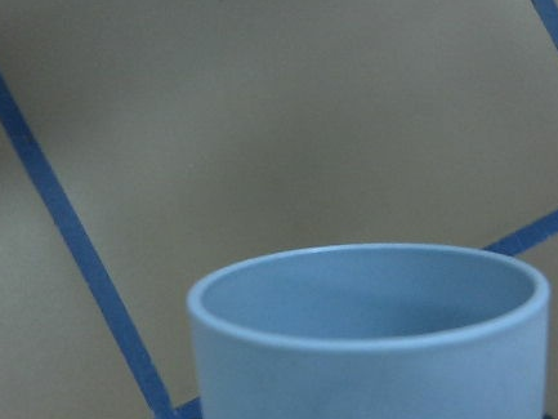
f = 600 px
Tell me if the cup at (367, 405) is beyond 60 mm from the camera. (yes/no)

yes

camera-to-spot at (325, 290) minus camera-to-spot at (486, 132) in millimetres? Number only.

-96

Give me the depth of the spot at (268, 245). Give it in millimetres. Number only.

265

